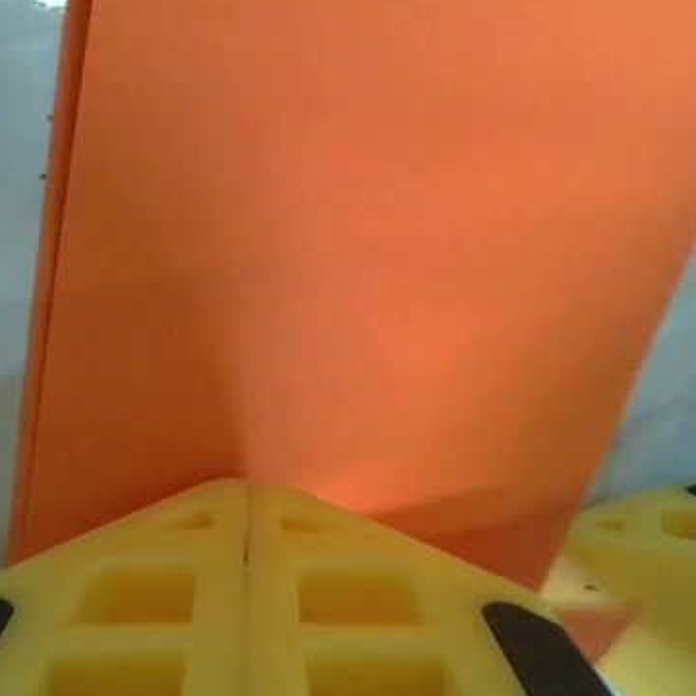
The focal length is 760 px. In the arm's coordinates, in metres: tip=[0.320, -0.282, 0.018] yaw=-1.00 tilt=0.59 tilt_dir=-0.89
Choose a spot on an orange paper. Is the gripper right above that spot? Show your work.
Orange paper: pixel (434, 33)
Where the gripper would land: (233, 502)
Error right in the picture: about 0.026 m
Error up in the picture: about 0.057 m
Picture right, in the arm's axes = (cos(yaw), sin(yaw)) = (cos(-1.00), sin(-1.00)) = (0.540, -0.841)
Picture up, in the arm's axes = (-sin(yaw), cos(yaw)) = (0.841, 0.540)
Move = error right * picture right + error up * picture up = 0.026 * (0.540, -0.841) + 0.057 * (0.841, 0.540) = (0.062, 0.009) m
Goal = tip + move = (0.320, -0.282) + (0.062, 0.009) = (0.382, -0.273) m
Length of the move = sqrt(0.062^2 + 0.009^2) = 0.063 m
Lined up (within 0.02 m)? 0.063 >= 0.02, so no
